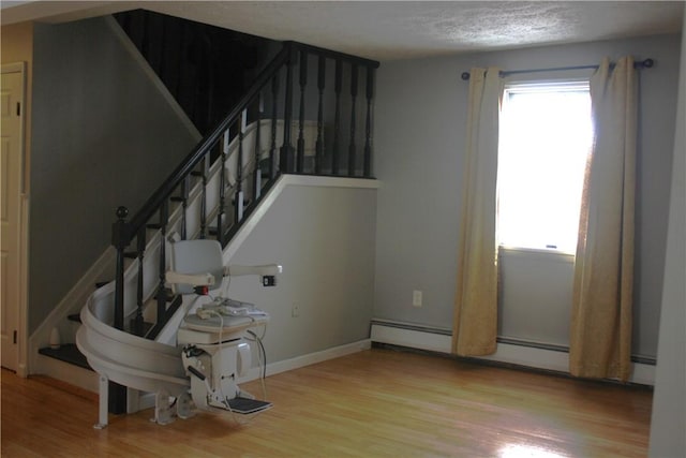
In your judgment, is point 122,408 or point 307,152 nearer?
point 122,408

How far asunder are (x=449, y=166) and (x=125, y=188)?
2.46 m

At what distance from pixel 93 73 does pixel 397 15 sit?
2.25 metres

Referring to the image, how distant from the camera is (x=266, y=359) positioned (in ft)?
16.1

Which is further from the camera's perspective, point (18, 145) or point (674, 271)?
point (18, 145)

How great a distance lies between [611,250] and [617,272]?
0.51ft

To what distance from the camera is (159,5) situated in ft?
13.4

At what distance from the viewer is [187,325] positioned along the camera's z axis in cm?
383

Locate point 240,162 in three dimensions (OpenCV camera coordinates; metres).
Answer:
(-0.68, -0.44, 4.75)

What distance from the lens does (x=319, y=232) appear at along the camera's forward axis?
537cm

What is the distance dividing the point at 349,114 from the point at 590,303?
246 cm

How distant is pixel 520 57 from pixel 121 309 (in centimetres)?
325

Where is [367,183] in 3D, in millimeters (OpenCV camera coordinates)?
(195, -364, 5805)

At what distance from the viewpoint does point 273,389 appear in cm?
457

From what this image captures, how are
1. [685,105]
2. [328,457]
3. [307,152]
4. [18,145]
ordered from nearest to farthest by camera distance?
[685,105], [328,457], [18,145], [307,152]

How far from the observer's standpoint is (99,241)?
203 inches

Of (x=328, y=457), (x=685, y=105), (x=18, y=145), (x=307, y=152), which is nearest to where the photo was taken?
(x=685, y=105)

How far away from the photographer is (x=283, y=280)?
5.05 metres

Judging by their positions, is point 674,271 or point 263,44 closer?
point 674,271

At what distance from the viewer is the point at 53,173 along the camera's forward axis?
4.81 metres

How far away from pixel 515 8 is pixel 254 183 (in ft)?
6.62

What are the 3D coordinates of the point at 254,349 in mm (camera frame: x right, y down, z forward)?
(-593, 804, 4812)

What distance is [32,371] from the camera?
15.6ft
